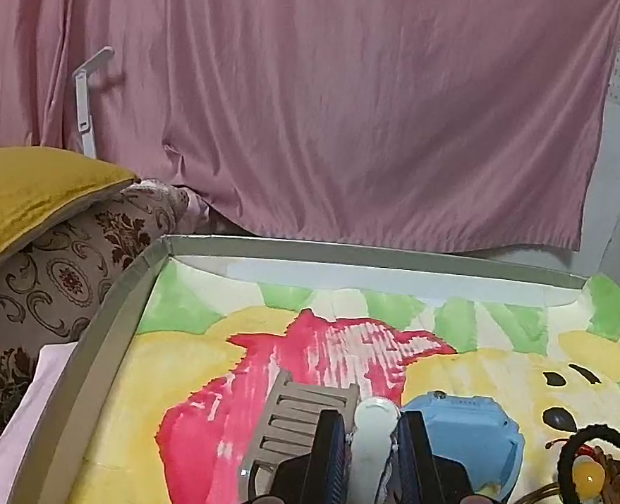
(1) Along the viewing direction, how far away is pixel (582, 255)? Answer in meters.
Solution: around 1.321 m
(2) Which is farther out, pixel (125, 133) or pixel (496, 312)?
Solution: pixel (125, 133)
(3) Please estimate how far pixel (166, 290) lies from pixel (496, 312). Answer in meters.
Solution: around 0.239 m
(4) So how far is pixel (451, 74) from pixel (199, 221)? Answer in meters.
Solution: around 0.777 m
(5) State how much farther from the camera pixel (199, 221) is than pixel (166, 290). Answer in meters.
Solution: around 0.856 m
